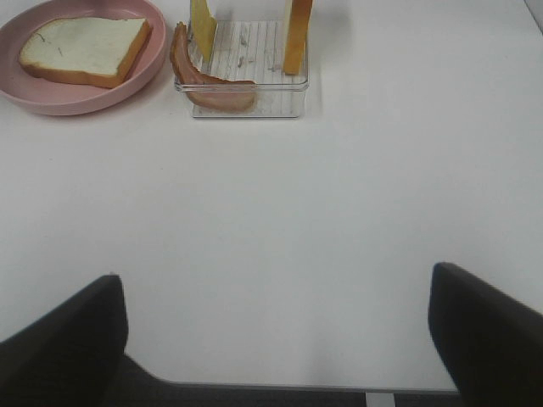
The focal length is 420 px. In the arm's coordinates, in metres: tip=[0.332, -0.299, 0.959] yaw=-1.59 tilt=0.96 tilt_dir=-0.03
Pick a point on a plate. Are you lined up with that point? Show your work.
Plate: pixel (42, 97)
Spot straight below the gripper: (259, 404)
Offset right in the image: about -0.235 m
Offset up in the image: about 0.303 m
Image right, in the arm's axes = (cos(yaw), sin(yaw)) = (cos(-1.59), sin(-1.59)) = (-0.019, -1.000)
Image up, in the arm's axes = (-sin(yaw), cos(yaw)) = (1.000, -0.019)
Move = offset right * image right + offset up * image up = -0.235 * (-0.019, -1.000) + 0.303 * (1.000, -0.019) = (0.307, 0.229) m
New position = tip + move = (0.332, -0.299) + (0.307, 0.229) = (0.639, -0.070) m
Length of the move = sqrt(0.307^2 + 0.229^2) = 0.383 m
Lined up (within 0.02 m)? 0.383 >= 0.02, so no
